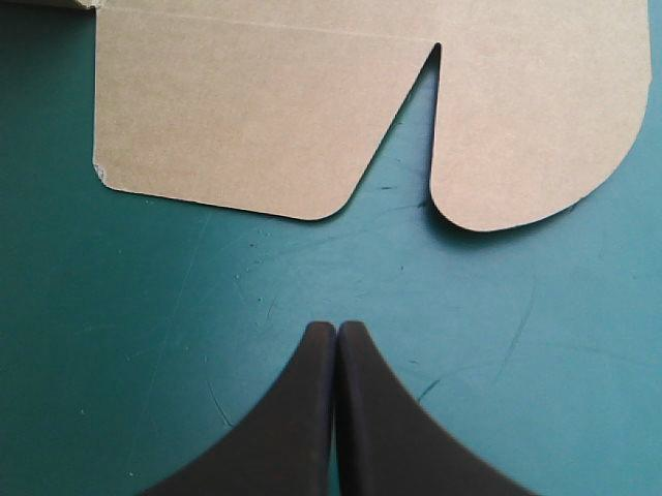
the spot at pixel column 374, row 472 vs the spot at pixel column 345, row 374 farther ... The spot at pixel column 345, row 374.
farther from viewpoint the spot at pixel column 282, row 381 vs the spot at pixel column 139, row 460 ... The spot at pixel column 139, row 460.
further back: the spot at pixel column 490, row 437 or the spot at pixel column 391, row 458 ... The spot at pixel column 490, row 437.
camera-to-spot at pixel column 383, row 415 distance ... 8.0 cm.
